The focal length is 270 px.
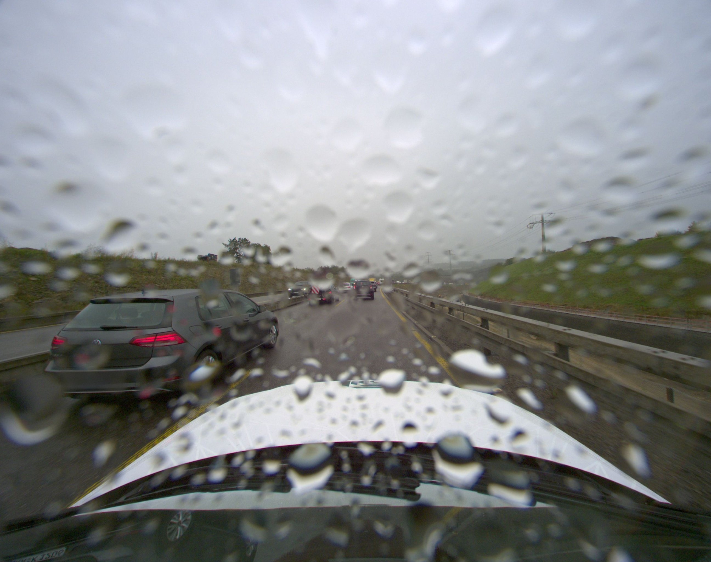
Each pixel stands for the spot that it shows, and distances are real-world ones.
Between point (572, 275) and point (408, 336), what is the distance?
93.7m

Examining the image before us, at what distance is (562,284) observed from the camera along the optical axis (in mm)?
76978

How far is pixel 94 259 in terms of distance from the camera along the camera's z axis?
982 inches

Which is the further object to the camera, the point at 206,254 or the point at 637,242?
the point at 637,242

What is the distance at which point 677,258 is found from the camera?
5051cm

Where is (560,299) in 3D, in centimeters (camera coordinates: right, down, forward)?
(5183, 515, 6898)

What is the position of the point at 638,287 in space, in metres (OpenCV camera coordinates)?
(52.90, 1.62, 50.68)

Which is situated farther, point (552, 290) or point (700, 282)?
point (552, 290)

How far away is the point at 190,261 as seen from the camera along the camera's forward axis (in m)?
40.9

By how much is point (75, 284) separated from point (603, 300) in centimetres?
7969

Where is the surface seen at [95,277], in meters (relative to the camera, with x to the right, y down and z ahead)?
(-21.52, -0.13, 21.57)

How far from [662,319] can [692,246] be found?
93.6ft

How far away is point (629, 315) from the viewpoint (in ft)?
152

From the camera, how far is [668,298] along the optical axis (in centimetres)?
4293

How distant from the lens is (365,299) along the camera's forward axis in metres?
21.3

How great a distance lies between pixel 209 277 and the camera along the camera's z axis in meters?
38.0

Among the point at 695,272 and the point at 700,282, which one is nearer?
the point at 700,282

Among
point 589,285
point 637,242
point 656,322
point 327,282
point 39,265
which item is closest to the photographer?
point 327,282

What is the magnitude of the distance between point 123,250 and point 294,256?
76.8 feet

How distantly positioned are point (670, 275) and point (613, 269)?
1688 cm

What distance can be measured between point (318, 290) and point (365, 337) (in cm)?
1031

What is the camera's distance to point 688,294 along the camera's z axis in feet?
134

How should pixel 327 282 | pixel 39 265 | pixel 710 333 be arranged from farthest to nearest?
pixel 710 333 > pixel 39 265 > pixel 327 282
